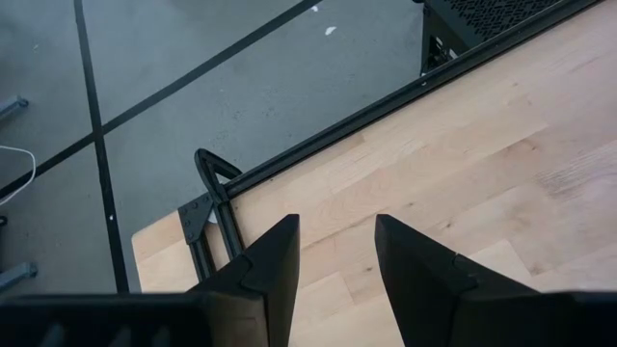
Estimate the distance that separates point column 524, row 77 and point column 508, row 97. Answer in centimetres. Digits only. 3.4
Tell me the distance from the viewpoint to point column 96, row 283. Answer in centimetres. Digits only. 161.9
Could you estimate how far point column 364, row 311 is from the camera in centimetres? Digits only. 38.5
Find the distance between point column 24, row 17 and the camera. Answer in centimetres. Digits only. 254.7
Point column 190, row 233 is how far from the camera in centimetres? Digits only. 45.9
